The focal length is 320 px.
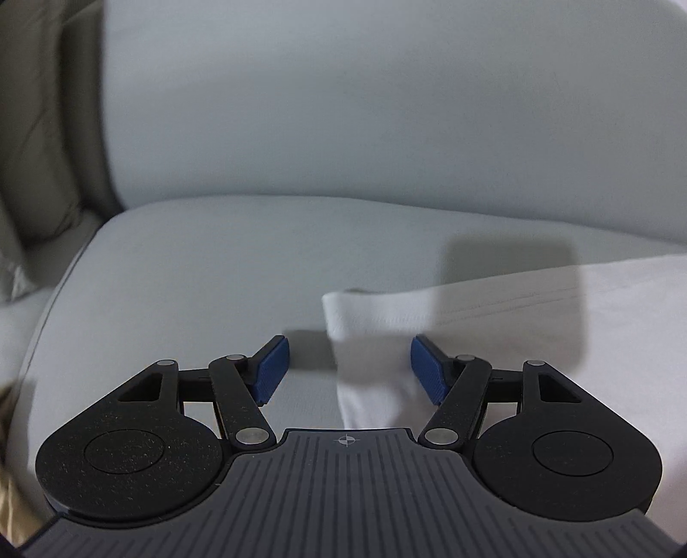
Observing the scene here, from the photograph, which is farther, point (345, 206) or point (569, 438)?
point (345, 206)

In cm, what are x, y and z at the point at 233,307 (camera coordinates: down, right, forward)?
(2.3, -7.2, 18.8)

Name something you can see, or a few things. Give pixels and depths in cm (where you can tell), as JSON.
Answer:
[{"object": "beige cushion", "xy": [34, 142]}, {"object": "pale grey sofa seat", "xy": [180, 274], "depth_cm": 20.8}, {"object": "upright back cushion", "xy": [365, 120], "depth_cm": 21.6}]

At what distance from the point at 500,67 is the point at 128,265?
32.5cm

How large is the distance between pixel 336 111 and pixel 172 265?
167 millimetres

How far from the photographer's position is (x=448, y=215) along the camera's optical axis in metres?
0.227

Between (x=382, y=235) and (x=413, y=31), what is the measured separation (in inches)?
5.92

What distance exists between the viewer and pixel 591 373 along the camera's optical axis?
13.8 cm

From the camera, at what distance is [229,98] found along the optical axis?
8.65 inches

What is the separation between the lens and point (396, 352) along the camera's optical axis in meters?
0.157

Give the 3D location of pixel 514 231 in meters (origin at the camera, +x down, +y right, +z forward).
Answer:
(-0.029, 0.120, 0.211)

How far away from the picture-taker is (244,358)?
3.98 inches

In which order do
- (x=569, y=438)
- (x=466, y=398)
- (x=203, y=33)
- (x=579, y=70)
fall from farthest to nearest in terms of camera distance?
(x=203, y=33) → (x=579, y=70) → (x=466, y=398) → (x=569, y=438)

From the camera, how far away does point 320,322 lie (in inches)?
6.96

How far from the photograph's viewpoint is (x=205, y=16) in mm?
182

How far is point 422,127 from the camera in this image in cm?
21.2

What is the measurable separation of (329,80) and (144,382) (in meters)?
0.218

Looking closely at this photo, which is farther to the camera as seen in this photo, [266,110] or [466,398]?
[266,110]
